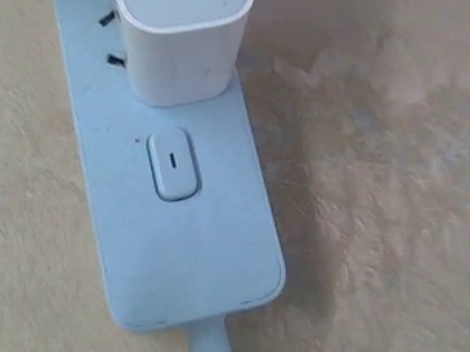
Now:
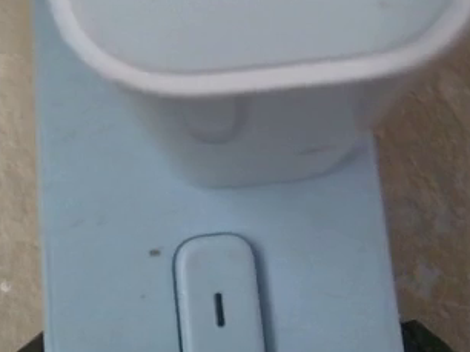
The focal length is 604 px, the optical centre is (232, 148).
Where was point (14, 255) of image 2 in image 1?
[34, 176]
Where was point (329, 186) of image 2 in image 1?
[212, 104]
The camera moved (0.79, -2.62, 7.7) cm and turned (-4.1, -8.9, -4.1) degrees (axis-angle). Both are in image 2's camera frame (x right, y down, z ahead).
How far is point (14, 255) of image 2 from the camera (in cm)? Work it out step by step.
In image 1: (34, 176)
Lens distortion: small
Corrected for the turn = (34, 176) rotated by (4.1, 8.9, 4.1) degrees = (134, 122)
Parallax in y = 122 - 255 = -133 px
Pixels from centre = 122 - 148 = -26 px
Depth = (focal length × move down - pixels from centre × move ahead) / parallax = (604 × (-2.62) - (-26) × 7.7) / (-133) = (-1582.48 - (-200.2)) / (-133) = -1382.28 / (-133) = 10.4 cm
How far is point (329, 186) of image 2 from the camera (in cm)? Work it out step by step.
In image 1: (212, 104)
Lens distortion: small
Corrected for the turn = (212, 104) rotated by (4.1, 8.9, 4.1) degrees = (311, 62)
Parallax in y = 62 - 186 = -124 px
Pixels from centre = 62 - 148 = -86 px
Depth = (focal length × move down - pixels from centre × move ahead) / parallax = (604 × (-2.62) - (-86) × 7.7) / (-124) = (-1582.48 - (-662.2)) / (-124) = -920.28 / (-124) = 7.4 cm
